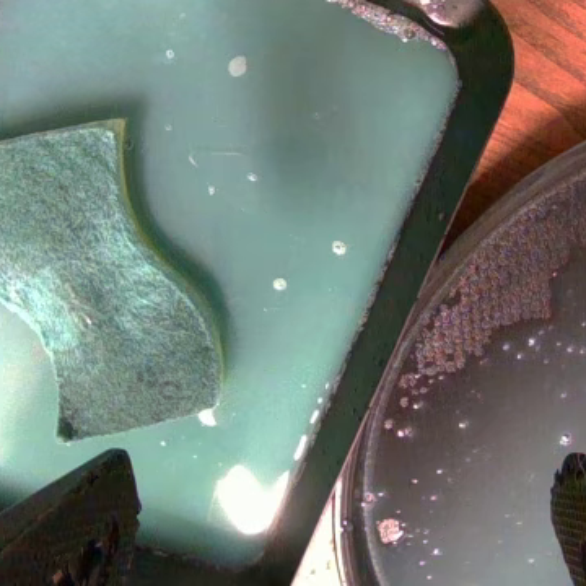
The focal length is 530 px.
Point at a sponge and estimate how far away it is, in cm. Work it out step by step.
Location: (74, 293)
Edges: (14, 138), (145, 425)
Size in pixels = sqrt((145 - 14)^2 + (425 - 138)^2) = 315 px
Real size: about 11.4 cm
Depth = focal length * real size / size in pixels = 530 * 11.4 / 315 = 19.2 cm
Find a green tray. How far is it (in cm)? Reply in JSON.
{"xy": [293, 194], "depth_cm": 21.6}
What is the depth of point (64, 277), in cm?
19.3
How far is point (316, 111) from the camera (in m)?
0.209
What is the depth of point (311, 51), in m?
0.204
